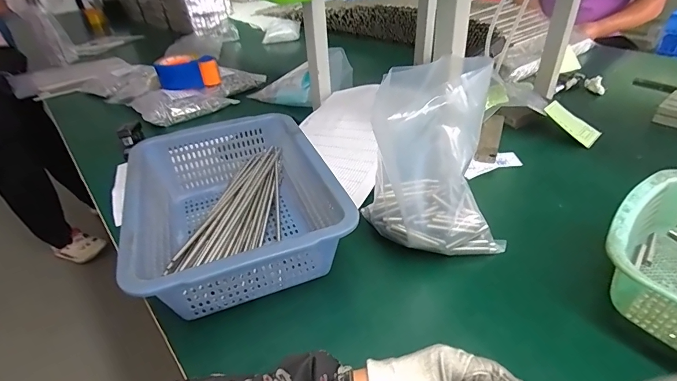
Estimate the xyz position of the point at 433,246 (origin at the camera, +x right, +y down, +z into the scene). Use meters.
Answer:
(0.111, 0.066, 0.442)

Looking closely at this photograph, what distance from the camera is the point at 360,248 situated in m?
0.501

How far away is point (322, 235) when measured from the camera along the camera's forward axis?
363 millimetres

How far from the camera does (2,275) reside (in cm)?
158.2

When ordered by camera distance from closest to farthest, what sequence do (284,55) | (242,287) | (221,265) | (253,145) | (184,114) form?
1. (221,265)
2. (242,287)
3. (253,145)
4. (184,114)
5. (284,55)

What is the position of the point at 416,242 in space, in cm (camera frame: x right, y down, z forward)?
(9.1, 6.1, 44.4)

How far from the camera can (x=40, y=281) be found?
1.605m

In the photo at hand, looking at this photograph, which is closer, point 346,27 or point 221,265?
point 221,265

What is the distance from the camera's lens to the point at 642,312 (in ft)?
1.109

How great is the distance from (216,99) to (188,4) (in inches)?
37.02

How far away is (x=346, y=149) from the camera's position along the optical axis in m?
0.638

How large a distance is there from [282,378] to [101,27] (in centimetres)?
235.9

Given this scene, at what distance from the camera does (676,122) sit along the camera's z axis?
2.234 ft

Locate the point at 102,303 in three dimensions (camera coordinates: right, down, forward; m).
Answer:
(-1.010, 0.486, 1.626)

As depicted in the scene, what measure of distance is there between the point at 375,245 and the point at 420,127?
198mm

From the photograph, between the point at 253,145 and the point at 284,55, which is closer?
the point at 253,145

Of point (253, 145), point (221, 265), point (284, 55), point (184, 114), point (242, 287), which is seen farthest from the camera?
point (284, 55)

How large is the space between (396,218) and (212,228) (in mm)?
221

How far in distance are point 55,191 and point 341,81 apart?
1293mm

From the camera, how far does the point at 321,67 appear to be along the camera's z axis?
2.511ft

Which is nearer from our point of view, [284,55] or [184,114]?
[184,114]

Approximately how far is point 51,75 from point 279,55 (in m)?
0.735

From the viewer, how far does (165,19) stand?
1.796 meters
